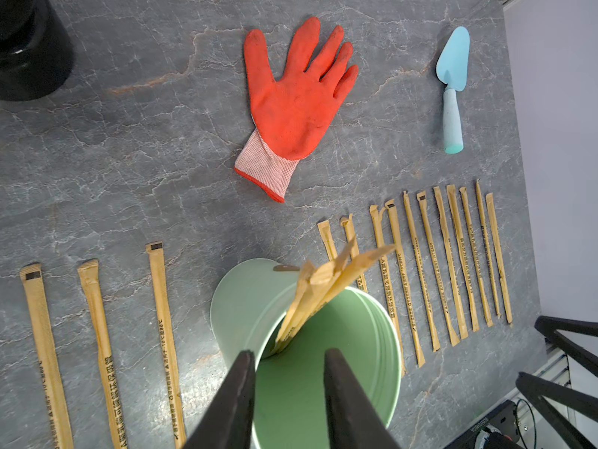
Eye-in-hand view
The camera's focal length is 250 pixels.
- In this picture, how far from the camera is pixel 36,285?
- 0.199 meters.
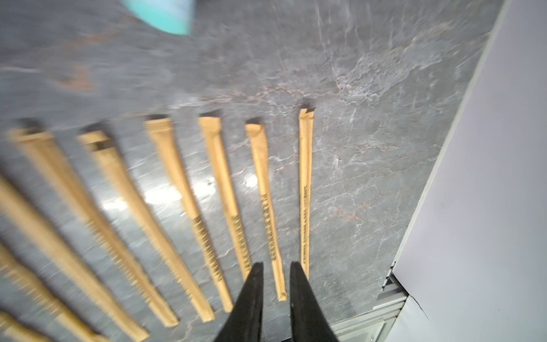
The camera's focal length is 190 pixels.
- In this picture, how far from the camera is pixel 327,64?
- 0.139 meters.
